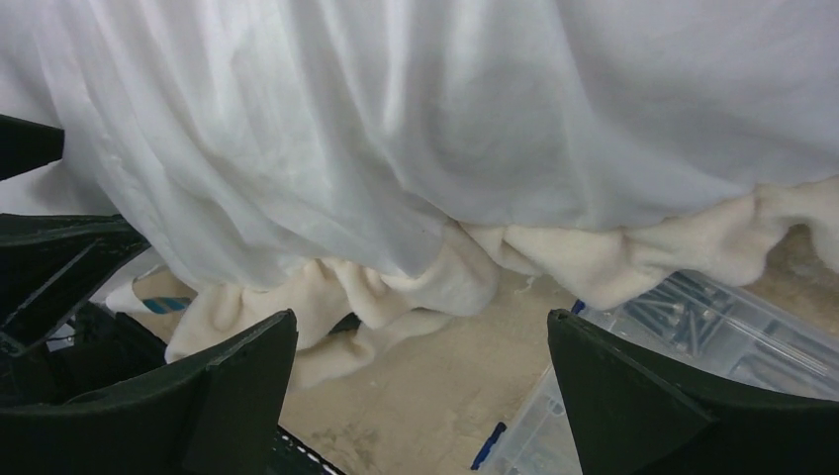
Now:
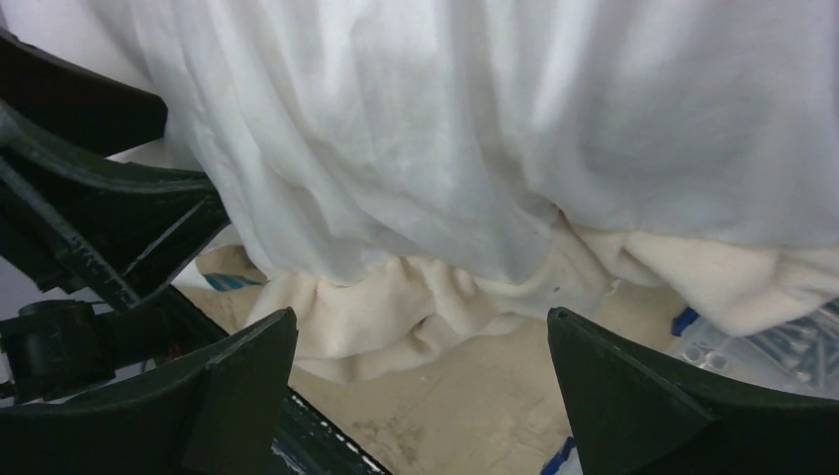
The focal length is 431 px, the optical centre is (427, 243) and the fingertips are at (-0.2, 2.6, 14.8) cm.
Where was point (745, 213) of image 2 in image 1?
[584, 201]
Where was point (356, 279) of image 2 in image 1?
[276, 284]
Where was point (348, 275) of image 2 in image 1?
[268, 281]
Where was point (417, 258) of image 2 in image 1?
[330, 259]
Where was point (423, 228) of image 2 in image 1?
[323, 230]
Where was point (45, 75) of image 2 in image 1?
out of view
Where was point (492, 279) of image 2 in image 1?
[392, 275]
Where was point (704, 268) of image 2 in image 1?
[567, 253]
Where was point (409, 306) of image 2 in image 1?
[328, 305]
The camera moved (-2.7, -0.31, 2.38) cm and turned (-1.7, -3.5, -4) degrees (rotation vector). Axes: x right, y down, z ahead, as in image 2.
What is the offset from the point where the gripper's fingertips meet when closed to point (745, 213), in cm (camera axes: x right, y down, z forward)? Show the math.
Same point in image 1: (584, 201)
Lens distortion: small
With the camera's turn undone = (584, 201) rotated by (1.7, 3.5, 4) degrees = (618, 199)
Disparity in x = 618 - 745 = -127 px
Pixels from centre = 618 - 427 = 191 px
Depth = (focal length * move right - pixels from centre * move ahead) / disparity = (431 * (-2.7) - 191 * 2.38) / (-127) = (-1163.7 - 454.58) / (-127) = -1618.28 / (-127) = 12.7 cm
Right of the camera: about 9.5 cm
Down from the camera: about -0.9 cm
From the fingertips = (right, down, depth) - fingertips = (9.5, -0.9, 12.7) - (-0.2, 2.6, 14.8) = (9.7, -3.5, -2.1) cm
Between the fingers? no
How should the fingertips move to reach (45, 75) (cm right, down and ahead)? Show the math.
Same point in image 1: out of view, so can't triangulate
Depth by eye: about 19.4 cm
Right of the camera: about -17.5 cm
Down from the camera: about -7.7 cm
From the fingertips = (right, down, depth) - fingertips = (-17.5, -7.7, 19.4) - (-0.2, 2.6, 14.8) = (-17.3, -10.3, 4.6) cm
Between the fingers? no
